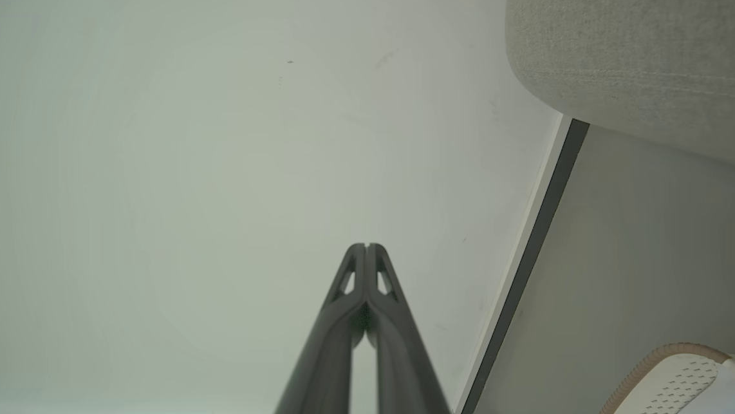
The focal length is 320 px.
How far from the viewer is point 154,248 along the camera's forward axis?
701 millimetres

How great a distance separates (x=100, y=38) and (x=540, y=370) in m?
1.11

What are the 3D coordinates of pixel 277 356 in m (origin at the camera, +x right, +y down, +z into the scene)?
(-0.255, 0.423, 0.863)

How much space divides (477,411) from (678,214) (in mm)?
879

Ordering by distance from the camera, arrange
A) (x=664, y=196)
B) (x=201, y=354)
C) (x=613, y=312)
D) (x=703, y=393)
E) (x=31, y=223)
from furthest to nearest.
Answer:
(x=201, y=354) → (x=31, y=223) → (x=613, y=312) → (x=664, y=196) → (x=703, y=393)

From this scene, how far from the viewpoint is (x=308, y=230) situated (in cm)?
70.7

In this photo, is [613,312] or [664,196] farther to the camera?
[613,312]

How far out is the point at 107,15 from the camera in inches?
20.54

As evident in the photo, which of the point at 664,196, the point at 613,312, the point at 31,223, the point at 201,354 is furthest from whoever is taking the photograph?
the point at 201,354

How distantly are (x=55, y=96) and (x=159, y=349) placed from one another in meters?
0.65

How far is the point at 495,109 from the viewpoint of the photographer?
0.63 m

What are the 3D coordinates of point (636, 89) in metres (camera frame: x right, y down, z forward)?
(0.177, -0.078, 0.205)

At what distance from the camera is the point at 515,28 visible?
1.066 feet

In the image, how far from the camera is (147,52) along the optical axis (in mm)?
549

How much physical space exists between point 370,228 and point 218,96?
39.2cm

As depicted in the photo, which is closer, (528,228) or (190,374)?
(528,228)

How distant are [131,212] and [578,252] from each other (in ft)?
3.10

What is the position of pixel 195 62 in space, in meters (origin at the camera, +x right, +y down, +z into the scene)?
(-0.296, -0.249, 0.561)

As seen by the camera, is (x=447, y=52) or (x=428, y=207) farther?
(x=428, y=207)

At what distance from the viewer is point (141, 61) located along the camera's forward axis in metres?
0.55

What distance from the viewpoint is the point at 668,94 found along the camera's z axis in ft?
0.60

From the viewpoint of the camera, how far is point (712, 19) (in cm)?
14.3

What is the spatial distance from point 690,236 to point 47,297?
1.30 metres
